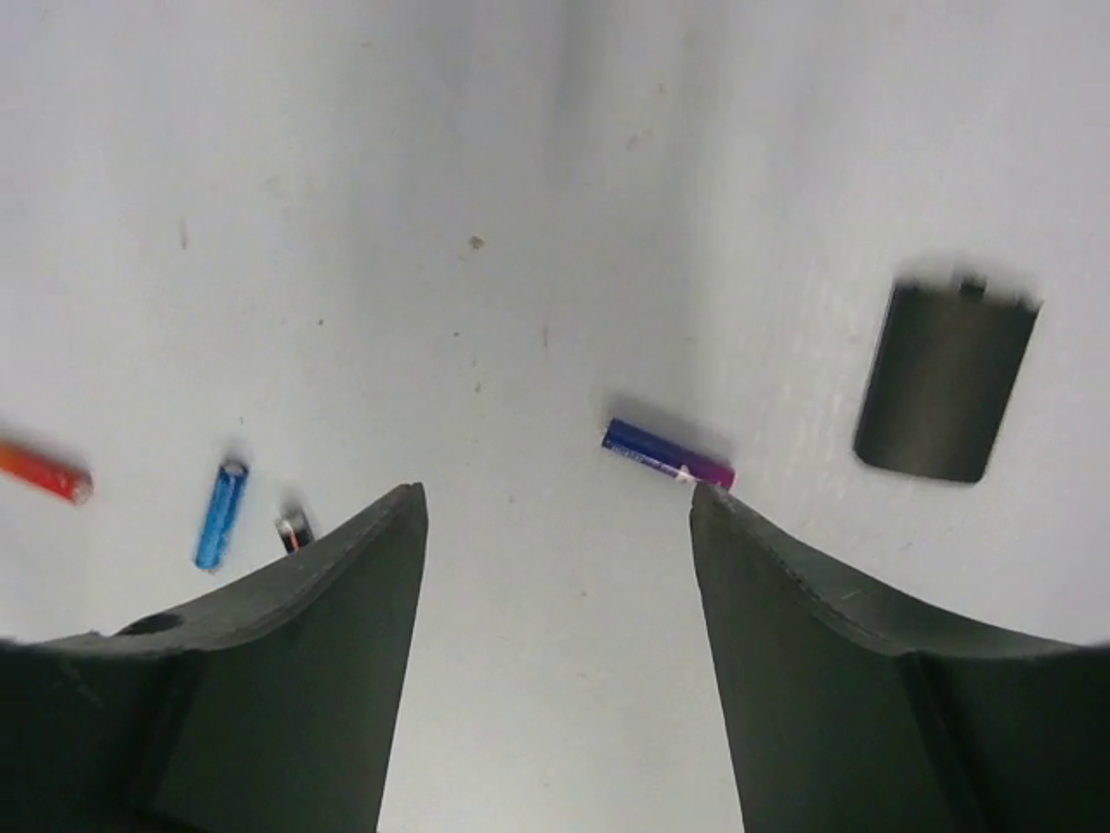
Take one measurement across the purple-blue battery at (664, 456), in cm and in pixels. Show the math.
True span ≈ 4.3 cm
Endpoints: (608, 432), (730, 484)
Apparent span = √((730 - 608)² + (484 - 432)²) = 133 px
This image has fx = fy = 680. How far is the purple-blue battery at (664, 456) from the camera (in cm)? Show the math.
Depth = focal length × true span / apparent span = 680 × 4.3 / 133 = 22.0 cm
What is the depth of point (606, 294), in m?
0.214
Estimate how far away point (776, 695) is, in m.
0.092
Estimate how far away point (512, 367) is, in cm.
22.6
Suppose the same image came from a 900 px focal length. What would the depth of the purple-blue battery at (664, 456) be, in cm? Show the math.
Depth = focal length × true span / apparent span = 900 × 4.3 / 133 = 29.1 cm
